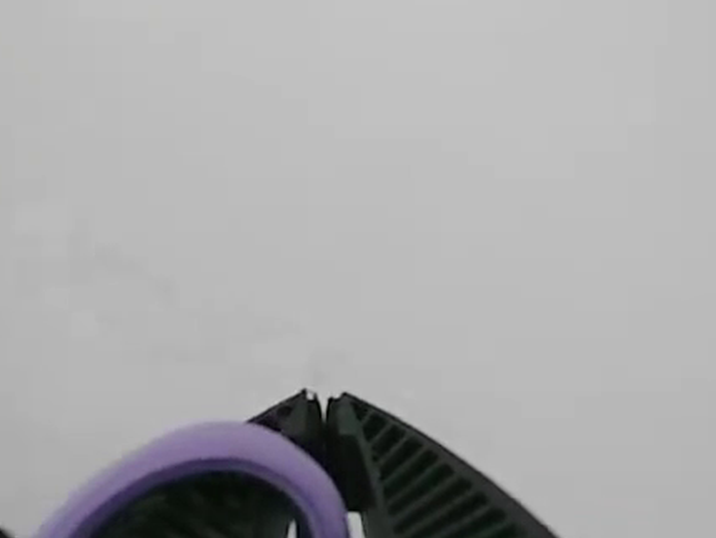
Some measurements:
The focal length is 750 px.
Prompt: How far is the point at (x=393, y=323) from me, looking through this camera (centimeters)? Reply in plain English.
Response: From where the picture was taken, the point at (x=393, y=323) is about 50.1 centimeters away.

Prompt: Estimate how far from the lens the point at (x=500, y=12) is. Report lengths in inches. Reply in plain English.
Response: Relative to the camera, the point at (x=500, y=12) sits at a depth of 18.1 inches.

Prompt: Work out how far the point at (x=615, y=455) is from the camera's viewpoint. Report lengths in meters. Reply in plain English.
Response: The camera sees the point at (x=615, y=455) at a depth of 0.442 meters.

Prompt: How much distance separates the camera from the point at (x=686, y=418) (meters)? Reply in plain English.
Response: The z-distance from the camera to the point at (x=686, y=418) is 0.425 meters.

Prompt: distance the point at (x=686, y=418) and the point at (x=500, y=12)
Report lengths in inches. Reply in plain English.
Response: Measured in 3D, the distance from the point at (x=686, y=418) to the point at (x=500, y=12) is 10.4 inches.

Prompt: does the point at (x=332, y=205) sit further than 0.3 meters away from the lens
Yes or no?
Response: Yes.

